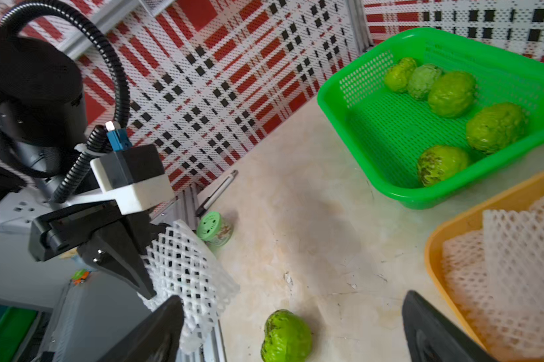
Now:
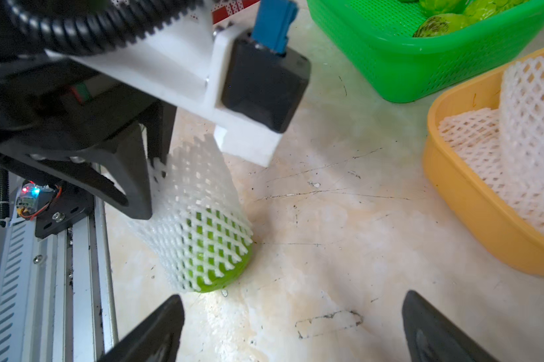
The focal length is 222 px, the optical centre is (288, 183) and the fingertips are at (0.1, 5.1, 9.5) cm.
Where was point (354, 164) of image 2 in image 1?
[382, 267]
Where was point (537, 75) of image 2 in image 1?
[503, 225]
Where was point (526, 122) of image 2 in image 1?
[499, 263]
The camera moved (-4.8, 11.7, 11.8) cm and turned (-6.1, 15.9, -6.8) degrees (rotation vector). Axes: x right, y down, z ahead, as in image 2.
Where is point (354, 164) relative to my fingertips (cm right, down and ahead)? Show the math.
In image 1: (382, 267)
Lens distortion: small, but non-square pixels can throw off triangulation
Depth by eye ≈ 26.5 cm
Right of the camera = (x - centre x) · depth / focal length = (354 - 288) · 26.5 / 222 = 7.9 cm
Down from the camera = (y - centre y) · depth / focal length = (164 - 183) · 26.5 / 222 = -2.3 cm
Offset = (right, down, depth) - fingertips = (7.9, -2.3, 26.5) - (0.1, 5.1, 9.5) = (7.8, -7.4, 17.0) cm
Between the fingers? no
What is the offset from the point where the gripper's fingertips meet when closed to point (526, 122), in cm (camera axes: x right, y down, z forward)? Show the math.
In image 1: (499, 263)
Lens distortion: small
With the camera's turn undone = (499, 263) rotated by (6.1, -15.9, 6.8) degrees = (393, 242)
Parallax in x = 393 - 526 = -133 px
Pixels from centre = 393 - 288 = 105 px
Depth = (focal length · move right - pixels from centre · move ahead) / parallax = (222 · (-4.8) - 105 · 11.8) / (-133) = (-1065.6 - 1239) / (-133) = -2304.6 / (-133) = 17.3 cm
Right of the camera ≈ 18.6 cm
Down from the camera ≈ -4.4 cm
Offset = (right, down, depth) - fingertips = (18.6, -4.4, 17.3) - (0.1, 5.1, 9.5) = (18.5, -9.5, 7.8) cm
Between the fingers? no
